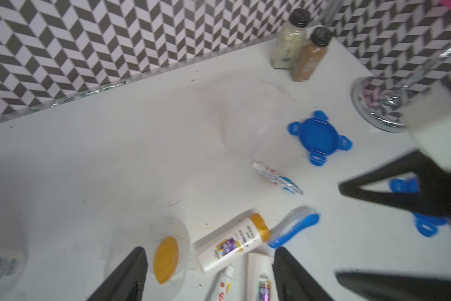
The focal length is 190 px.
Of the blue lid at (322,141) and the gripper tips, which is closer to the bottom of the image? The gripper tips
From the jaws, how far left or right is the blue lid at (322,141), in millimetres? Right 250 mm
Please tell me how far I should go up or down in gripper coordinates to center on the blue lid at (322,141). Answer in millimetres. Down 80 mm
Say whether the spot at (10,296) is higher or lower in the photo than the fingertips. Lower
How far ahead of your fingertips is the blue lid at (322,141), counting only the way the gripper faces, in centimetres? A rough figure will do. 29 cm
